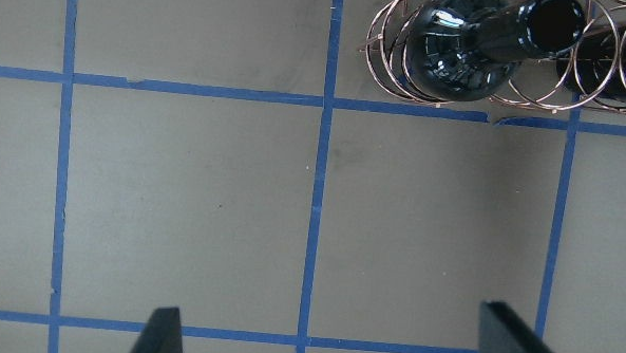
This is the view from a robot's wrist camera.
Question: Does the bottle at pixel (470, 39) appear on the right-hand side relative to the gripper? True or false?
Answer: True.

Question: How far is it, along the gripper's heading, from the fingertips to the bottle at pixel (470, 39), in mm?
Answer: 121 mm.

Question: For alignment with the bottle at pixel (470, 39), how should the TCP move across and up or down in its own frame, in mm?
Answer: 87 mm right, 101 mm up.

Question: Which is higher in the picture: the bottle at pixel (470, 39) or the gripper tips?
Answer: The bottle at pixel (470, 39).

